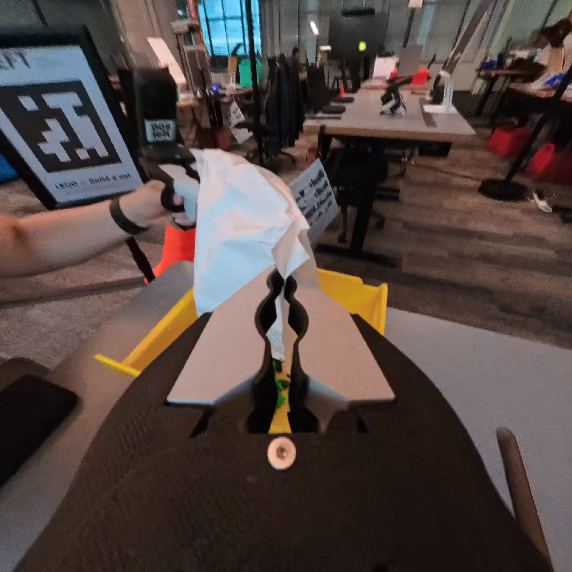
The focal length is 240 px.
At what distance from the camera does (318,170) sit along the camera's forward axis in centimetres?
126.2

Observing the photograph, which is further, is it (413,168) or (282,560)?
(413,168)

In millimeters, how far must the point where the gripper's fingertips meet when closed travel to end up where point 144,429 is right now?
111

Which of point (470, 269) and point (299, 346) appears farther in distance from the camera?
point (470, 269)

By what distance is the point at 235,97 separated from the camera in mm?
3427

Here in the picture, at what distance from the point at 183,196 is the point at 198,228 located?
0.156 metres

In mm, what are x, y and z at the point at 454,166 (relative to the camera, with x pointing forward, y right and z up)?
(2917, 2051, 1454)

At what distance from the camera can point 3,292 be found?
1.499 meters

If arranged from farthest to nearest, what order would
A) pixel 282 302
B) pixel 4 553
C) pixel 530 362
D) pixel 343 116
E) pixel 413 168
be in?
pixel 413 168
pixel 343 116
pixel 530 362
pixel 4 553
pixel 282 302

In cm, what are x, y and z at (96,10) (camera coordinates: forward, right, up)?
(477.2, -375.9, 548.3)

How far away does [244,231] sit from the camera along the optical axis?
0.146 m

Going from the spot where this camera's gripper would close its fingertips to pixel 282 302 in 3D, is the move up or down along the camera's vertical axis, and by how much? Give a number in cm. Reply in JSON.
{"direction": "down", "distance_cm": 2.3}

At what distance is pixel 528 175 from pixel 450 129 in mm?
2540

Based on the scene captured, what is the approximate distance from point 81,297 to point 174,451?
6.069 ft

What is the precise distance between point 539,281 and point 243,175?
80.81 inches

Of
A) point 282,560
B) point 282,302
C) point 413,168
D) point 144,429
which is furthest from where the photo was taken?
point 413,168

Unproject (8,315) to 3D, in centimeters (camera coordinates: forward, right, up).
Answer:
(136.0, -157.0, -16.5)

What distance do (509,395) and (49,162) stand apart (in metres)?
0.922

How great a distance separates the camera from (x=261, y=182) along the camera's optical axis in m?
0.143

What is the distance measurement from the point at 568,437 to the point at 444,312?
1175mm

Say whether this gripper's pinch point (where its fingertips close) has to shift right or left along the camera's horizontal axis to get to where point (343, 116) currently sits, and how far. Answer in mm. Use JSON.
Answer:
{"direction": "right", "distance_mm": 306}

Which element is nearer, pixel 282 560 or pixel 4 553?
pixel 282 560

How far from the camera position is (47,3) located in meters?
4.150

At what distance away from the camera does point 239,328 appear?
0.287 feet

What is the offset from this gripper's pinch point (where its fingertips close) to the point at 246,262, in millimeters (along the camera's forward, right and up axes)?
(3, -24, 2)

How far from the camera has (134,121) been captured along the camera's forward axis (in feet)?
5.437

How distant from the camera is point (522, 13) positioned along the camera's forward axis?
4.468 m
